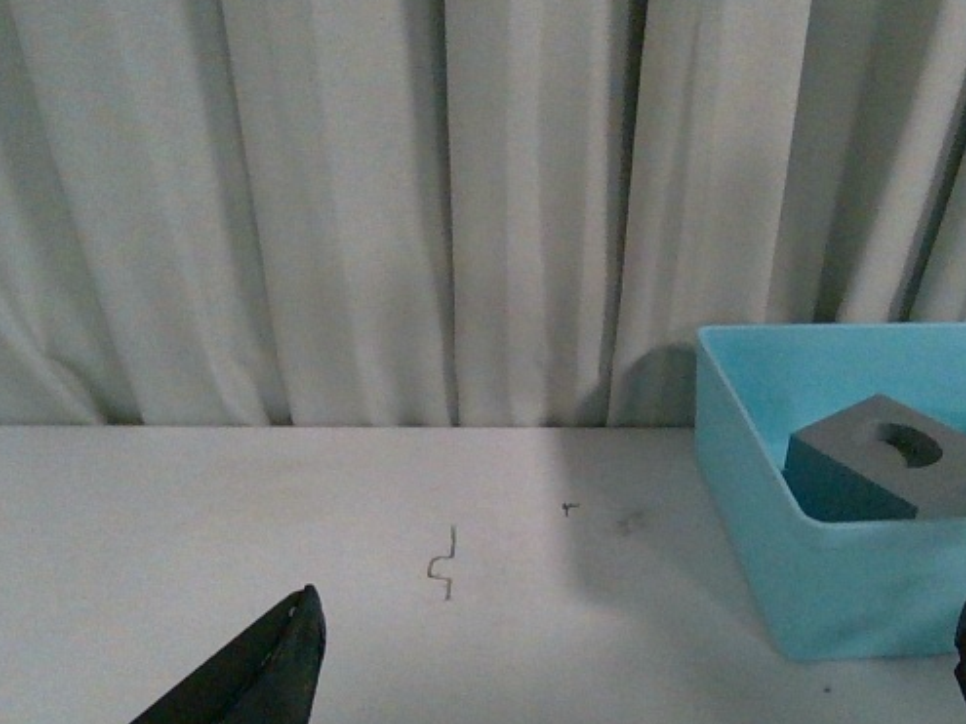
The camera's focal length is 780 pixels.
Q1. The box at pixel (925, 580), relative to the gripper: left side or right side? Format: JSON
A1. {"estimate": "right"}

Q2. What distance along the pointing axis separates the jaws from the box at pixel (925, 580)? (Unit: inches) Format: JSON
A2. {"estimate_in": 8.8}

